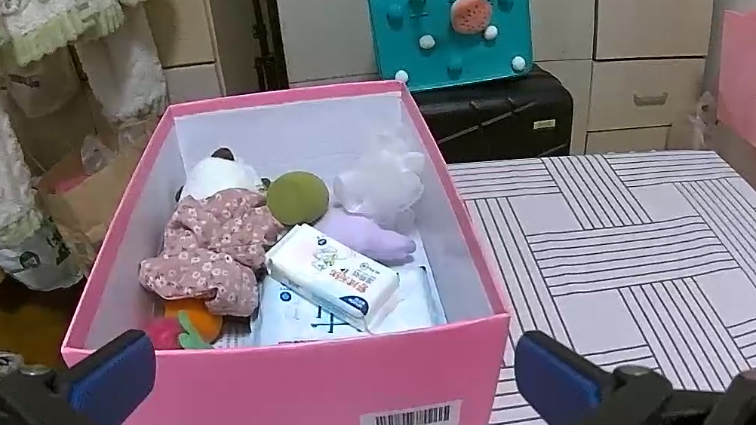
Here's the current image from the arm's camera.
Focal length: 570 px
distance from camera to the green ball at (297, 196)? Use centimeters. Close to 41.7 centimeters.
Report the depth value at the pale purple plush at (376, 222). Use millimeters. Close to 431 millimeters.
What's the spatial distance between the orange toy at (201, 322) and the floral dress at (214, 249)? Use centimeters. 5.1 centimeters
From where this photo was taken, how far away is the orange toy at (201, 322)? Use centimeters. 35.9 centimeters.
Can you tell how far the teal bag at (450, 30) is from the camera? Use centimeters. It's roughly 97.5 centimeters from the lens.
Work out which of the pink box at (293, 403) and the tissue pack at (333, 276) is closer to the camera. The pink box, I think.
